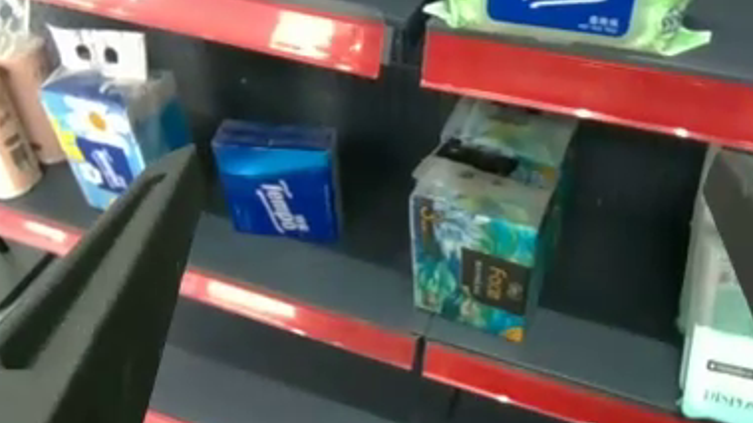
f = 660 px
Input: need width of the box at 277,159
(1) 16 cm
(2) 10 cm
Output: 1
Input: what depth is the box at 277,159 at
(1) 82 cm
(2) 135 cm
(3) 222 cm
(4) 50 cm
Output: 1
